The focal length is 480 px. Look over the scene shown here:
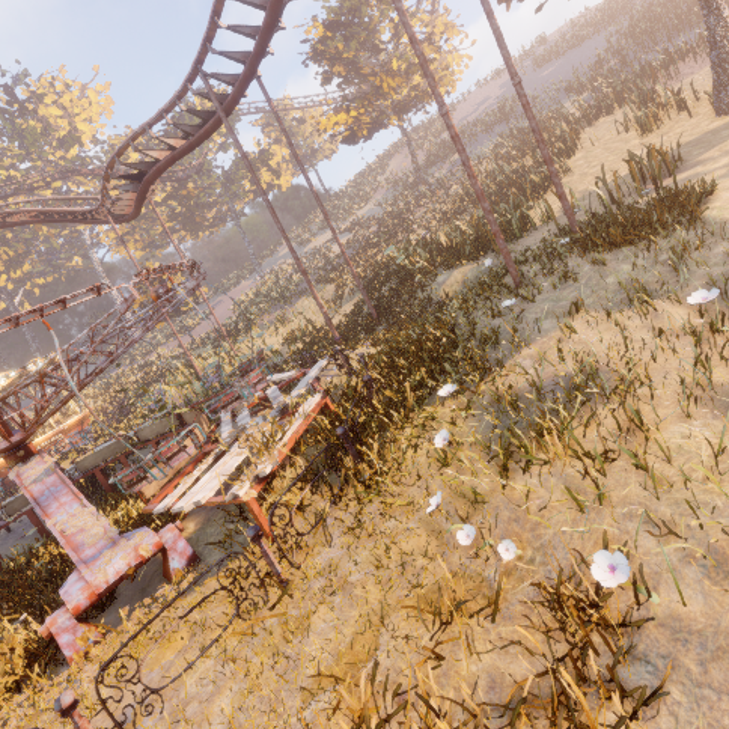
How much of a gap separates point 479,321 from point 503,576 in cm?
507

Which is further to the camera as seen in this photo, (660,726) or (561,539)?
(561,539)

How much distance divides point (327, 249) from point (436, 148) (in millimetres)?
15814

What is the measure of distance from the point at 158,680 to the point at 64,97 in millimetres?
65131

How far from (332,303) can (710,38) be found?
19.2m

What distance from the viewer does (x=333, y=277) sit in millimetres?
29621

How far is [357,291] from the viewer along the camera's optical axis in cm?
2581

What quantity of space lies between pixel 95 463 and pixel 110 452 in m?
0.47

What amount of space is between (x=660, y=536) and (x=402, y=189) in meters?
43.4

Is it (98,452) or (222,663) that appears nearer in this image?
(222,663)

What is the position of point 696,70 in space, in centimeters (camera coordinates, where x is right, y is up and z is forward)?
(1566, 1396, 2224)

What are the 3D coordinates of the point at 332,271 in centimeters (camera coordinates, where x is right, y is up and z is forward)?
(-219, 626, 3176)

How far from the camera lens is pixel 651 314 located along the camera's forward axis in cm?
666

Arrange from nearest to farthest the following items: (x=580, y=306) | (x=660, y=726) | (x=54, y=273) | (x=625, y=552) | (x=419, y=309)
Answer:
(x=660, y=726) < (x=625, y=552) < (x=580, y=306) < (x=419, y=309) < (x=54, y=273)

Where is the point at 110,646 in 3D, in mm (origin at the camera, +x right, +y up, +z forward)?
(-3009, -3316, 5859)

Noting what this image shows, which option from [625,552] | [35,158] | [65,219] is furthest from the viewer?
[35,158]

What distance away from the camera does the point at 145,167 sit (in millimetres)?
17353

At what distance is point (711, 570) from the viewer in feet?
10.8

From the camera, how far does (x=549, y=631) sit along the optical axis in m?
3.61

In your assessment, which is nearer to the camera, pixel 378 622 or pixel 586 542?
pixel 586 542

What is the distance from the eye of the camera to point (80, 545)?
7.10m

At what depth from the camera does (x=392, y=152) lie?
61039 millimetres

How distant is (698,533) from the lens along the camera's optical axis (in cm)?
347
